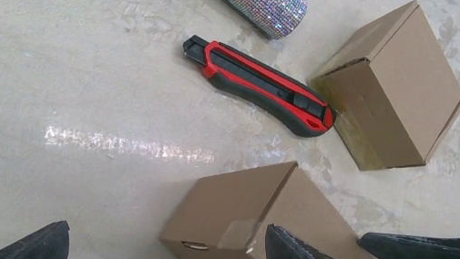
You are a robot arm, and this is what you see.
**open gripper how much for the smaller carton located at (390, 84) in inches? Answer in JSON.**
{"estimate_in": 4.6}

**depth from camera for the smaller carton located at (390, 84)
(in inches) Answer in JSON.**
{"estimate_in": 11.4}

